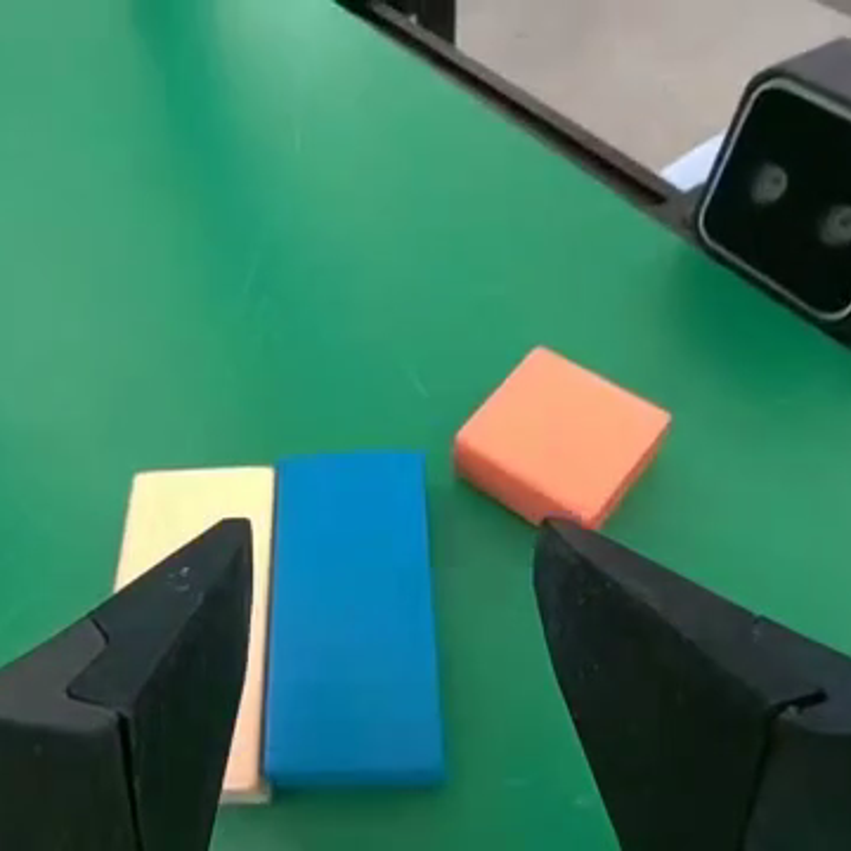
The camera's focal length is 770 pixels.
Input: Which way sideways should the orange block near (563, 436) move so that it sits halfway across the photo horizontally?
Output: left
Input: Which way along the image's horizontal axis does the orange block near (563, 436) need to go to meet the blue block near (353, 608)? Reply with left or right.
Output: left
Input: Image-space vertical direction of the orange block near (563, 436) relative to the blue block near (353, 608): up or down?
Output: up
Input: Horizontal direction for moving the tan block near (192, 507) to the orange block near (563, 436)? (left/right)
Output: right
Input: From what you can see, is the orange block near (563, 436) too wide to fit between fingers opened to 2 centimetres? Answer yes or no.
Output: yes
